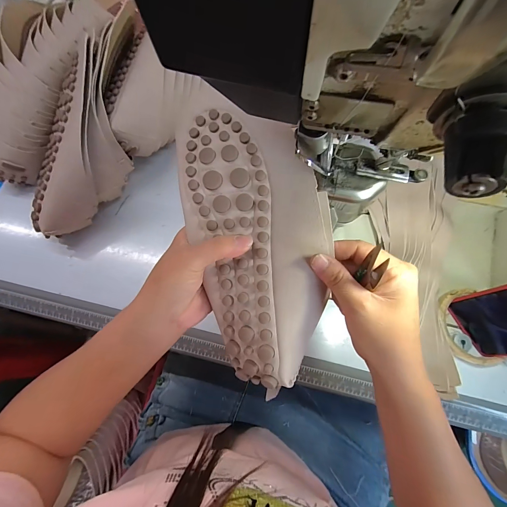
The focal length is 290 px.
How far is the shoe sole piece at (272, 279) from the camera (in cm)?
24.3
